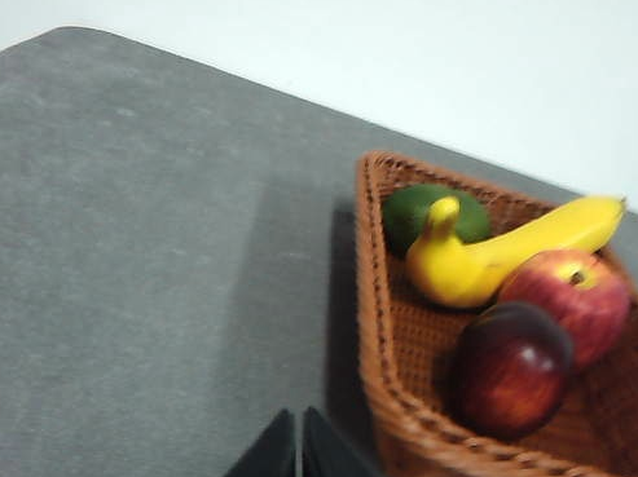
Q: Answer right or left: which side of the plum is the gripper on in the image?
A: Left
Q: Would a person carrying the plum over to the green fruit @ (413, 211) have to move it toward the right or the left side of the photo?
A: Left
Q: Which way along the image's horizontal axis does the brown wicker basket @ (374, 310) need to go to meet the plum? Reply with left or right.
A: Right
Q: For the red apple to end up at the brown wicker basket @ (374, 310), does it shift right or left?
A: Left
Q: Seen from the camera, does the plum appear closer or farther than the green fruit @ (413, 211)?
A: Closer
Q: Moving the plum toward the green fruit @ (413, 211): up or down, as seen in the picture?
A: Up
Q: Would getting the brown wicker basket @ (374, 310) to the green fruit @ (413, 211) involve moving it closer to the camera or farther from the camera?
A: Farther
